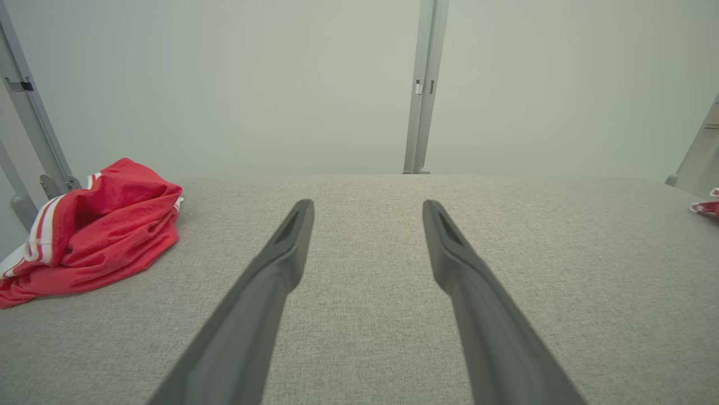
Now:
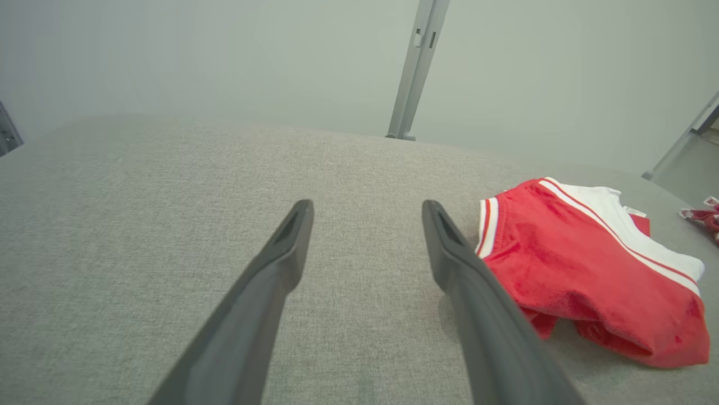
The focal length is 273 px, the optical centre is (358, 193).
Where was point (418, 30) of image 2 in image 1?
[417, 81]
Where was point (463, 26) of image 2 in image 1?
[456, 72]
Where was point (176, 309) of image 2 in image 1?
hidden
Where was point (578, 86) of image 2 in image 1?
[576, 105]
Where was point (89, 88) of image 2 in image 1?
[149, 162]
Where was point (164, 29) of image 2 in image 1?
[210, 109]
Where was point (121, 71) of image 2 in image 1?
[175, 145]
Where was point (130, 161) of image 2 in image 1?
[199, 213]
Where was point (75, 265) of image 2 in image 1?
[172, 288]
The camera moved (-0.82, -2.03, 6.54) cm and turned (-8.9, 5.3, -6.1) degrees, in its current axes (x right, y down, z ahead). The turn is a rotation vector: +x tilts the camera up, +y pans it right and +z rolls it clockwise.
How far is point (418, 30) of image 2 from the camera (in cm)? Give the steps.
Same point in image 1: (417, 81)
Lens distortion: small
With the camera's turn undone = (417, 81) rotated by (8.9, -5.3, 6.1) degrees = (409, 37)
Disparity in x = 409 - 418 = -9 px, too small to triangulate
Depth by eye ≈ 63.2 cm
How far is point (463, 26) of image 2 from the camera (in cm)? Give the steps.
Same point in image 1: (456, 72)
Lens distortion: small
With the camera's turn undone = (456, 72) rotated by (8.9, -5.3, 6.1) degrees = (450, 33)
Disparity in x = 450 - 463 = -13 px
Pixels from centre = 450 - 358 = 92 px
Depth = (focal length * move right - pixels from centre * move ahead) / disparity = (273 * (-0.82) - 92 * 6.54) / (-13) = (-223.86 - 601.68) / (-13) = -825.54 / (-13) = 63.5 cm
